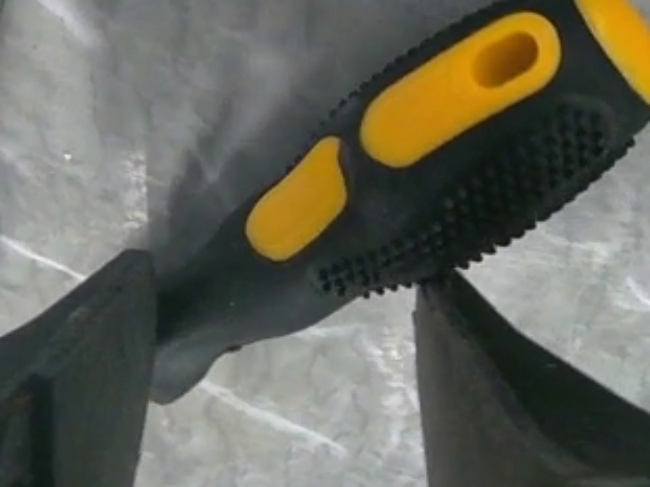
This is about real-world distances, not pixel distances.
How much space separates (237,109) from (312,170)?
19mm

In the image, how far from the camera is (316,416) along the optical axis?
190mm

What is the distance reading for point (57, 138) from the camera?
14.5 centimetres

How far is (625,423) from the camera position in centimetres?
8.1

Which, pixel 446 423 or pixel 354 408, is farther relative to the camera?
pixel 354 408

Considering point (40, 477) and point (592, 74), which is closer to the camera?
point (40, 477)

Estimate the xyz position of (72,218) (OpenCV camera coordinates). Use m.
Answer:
(-0.043, -0.005, 0.155)

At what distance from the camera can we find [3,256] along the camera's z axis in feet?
0.528

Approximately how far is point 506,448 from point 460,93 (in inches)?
2.13

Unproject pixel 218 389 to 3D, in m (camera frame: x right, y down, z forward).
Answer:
(-0.021, 0.029, 0.184)

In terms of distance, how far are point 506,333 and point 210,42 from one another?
6.2cm

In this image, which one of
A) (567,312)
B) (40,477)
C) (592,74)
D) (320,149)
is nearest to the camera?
(40,477)

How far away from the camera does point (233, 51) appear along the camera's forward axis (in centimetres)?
13.5

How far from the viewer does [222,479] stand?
7.99 inches

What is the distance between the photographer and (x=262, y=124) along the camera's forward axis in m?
0.144

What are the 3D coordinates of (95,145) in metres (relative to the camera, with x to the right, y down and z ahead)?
(-0.037, -0.016, 0.146)

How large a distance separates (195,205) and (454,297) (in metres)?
0.053

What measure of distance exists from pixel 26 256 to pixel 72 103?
0.112 ft

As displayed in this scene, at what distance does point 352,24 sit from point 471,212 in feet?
0.113

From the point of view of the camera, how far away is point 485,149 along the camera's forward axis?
0.116m

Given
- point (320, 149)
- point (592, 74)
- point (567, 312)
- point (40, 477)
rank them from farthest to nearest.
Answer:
point (567, 312)
point (320, 149)
point (592, 74)
point (40, 477)

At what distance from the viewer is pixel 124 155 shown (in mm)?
147

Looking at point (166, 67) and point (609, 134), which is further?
point (166, 67)
